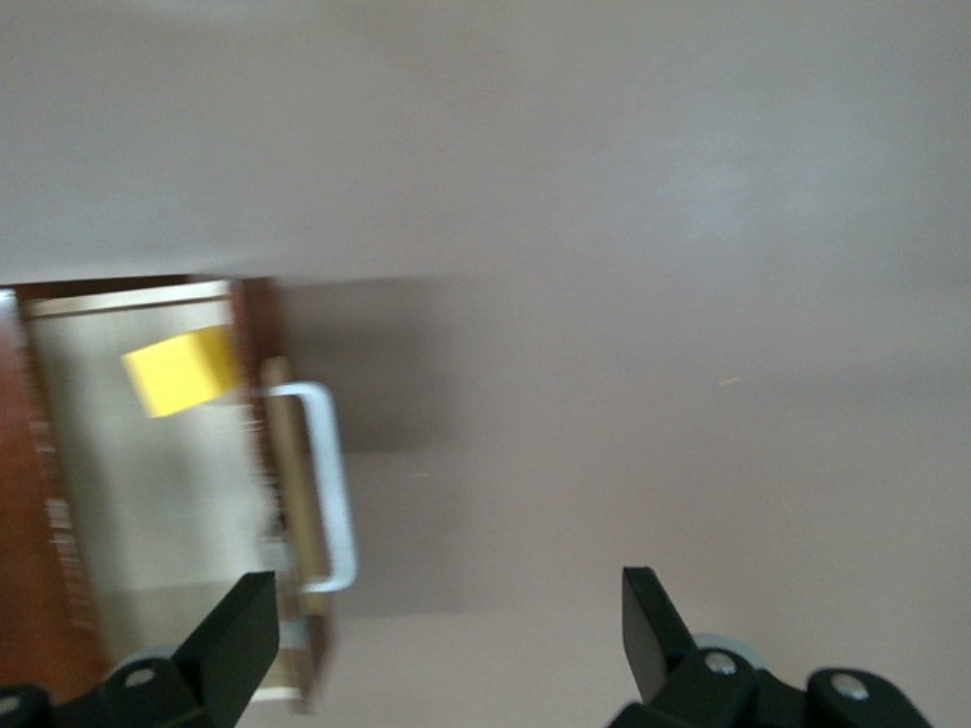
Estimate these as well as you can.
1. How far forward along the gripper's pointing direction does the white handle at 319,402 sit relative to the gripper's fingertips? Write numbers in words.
Two hundred sixty-eight millimetres.
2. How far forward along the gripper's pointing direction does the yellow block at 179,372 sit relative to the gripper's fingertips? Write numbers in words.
Two hundred thirty-two millimetres.
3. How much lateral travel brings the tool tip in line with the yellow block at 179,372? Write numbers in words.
One hundred ninety-three millimetres left.
